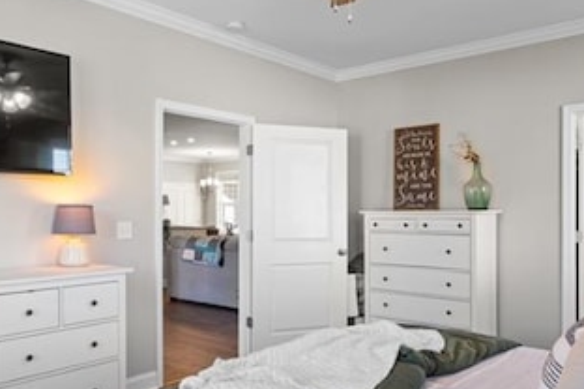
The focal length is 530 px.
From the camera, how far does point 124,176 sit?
3.43m

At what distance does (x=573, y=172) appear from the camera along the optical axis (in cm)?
406

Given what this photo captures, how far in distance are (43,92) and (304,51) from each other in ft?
7.68

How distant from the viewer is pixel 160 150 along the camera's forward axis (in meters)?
3.67

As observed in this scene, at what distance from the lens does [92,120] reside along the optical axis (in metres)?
3.26

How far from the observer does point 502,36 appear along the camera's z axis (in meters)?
4.24

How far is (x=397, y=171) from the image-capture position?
488 centimetres

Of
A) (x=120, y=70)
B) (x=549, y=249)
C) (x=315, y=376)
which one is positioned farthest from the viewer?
(x=549, y=249)

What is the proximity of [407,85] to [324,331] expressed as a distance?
323 centimetres

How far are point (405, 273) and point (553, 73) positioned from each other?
6.10 ft

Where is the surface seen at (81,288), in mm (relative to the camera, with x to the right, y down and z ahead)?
(-1090, 488, 2658)

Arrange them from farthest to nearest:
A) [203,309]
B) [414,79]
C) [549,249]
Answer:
[203,309]
[414,79]
[549,249]

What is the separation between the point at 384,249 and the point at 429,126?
1.17 meters

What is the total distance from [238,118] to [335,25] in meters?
1.03

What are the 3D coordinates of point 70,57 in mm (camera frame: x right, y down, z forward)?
(-1337, -823, 3129)

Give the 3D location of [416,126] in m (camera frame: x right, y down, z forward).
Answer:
(1.08, -0.60, 4.78)

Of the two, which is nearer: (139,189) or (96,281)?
(96,281)

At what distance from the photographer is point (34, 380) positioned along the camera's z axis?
2.45 m

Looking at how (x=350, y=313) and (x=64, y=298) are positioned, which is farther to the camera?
(x=350, y=313)

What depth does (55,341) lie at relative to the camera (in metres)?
2.54

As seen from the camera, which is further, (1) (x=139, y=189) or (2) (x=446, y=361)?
(1) (x=139, y=189)

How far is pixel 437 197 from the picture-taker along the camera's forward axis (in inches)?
183

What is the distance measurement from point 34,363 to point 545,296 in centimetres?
351
